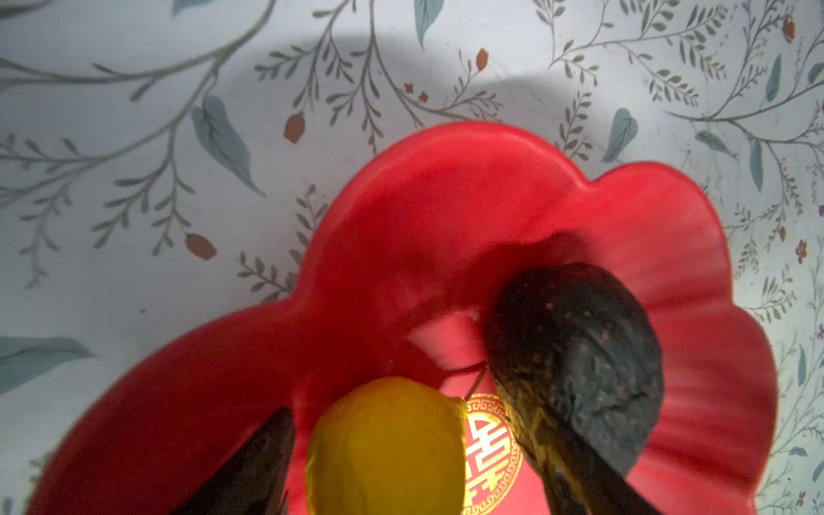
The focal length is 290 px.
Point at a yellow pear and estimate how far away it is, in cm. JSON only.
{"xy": [387, 445], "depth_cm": 8.0}
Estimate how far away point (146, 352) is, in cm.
9.5
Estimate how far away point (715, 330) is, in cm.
12.6
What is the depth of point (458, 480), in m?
0.083
